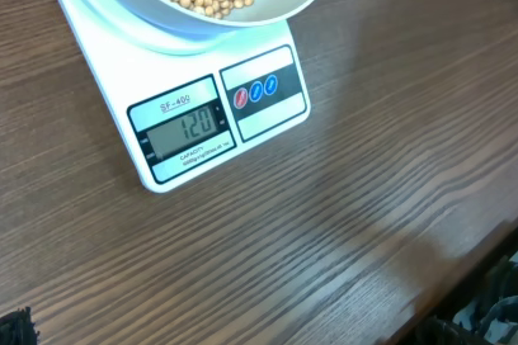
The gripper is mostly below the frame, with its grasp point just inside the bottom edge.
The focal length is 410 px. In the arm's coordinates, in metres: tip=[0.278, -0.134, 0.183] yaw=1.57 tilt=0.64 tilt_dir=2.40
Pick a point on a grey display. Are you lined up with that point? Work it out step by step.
Grey display: at (192, 127)
Spot straight below the gripper: (101, 241)
Error right in the image ≈ 0.056 m
Error up in the image ≈ 0.077 m
Image right, in the arm's axes = (cos(yaw), sin(yaw)) = (cos(1.57), sin(1.57)) = (0.001, 1.000)
Image up, in the arm's axes = (-sin(yaw), cos(yaw)) = (-1.000, 0.001)
Move = error right × image right + error up × image up = 0.056 × (0.001, 1.000) + 0.077 × (-1.000, 0.001) = (-0.077, 0.056) m
New position = tip + move = (0.278, -0.134) + (-0.077, 0.056) = (0.201, -0.078) m
Length of the move = √((-0.077)² + 0.056²) = 0.095 m
Lined up (within 0.02 m)? 0.095 ≥ 0.02, so no
